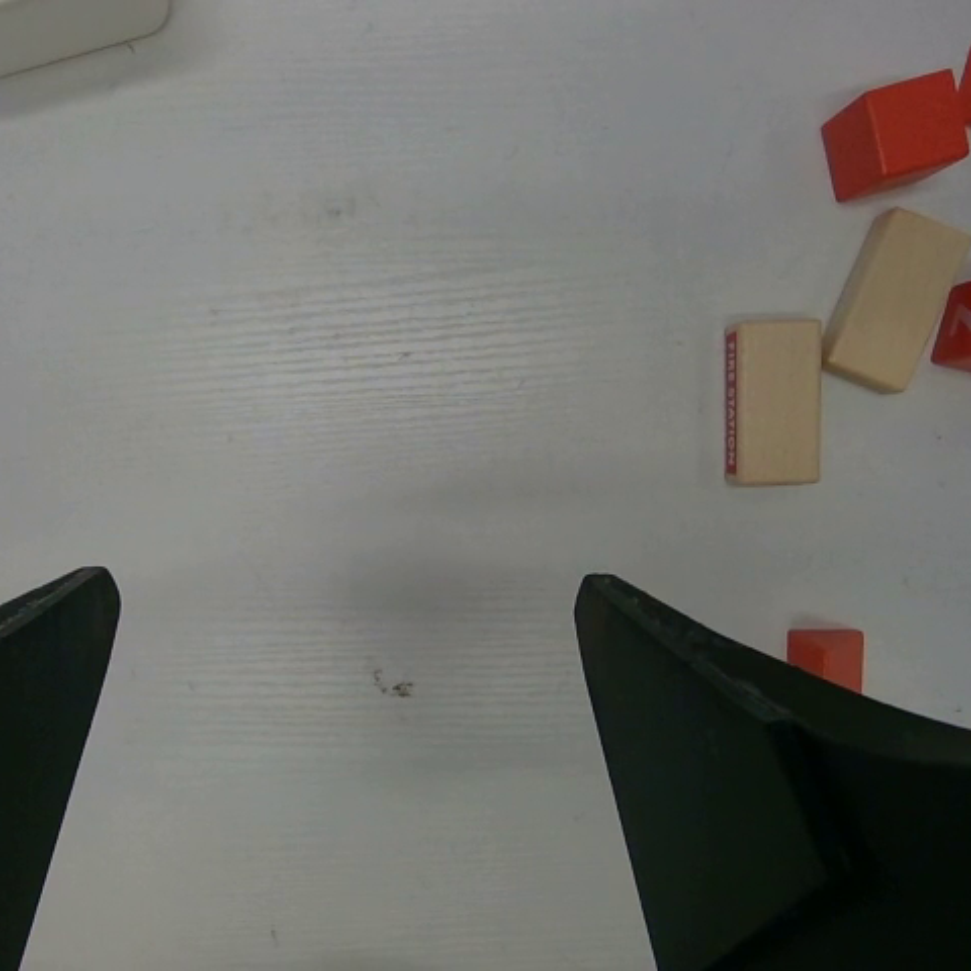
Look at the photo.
**Suppose a camera move to centre the tan block seen at (911, 261) is too small. Which side of centre will the tan block seen at (911, 261) still be on, left or right?
a) right
b) left**
a

**If you covered the half of the photo that doesn't show the tan block seen at (911, 261), which half would stay visible, right or left?
a) right
b) left**
a

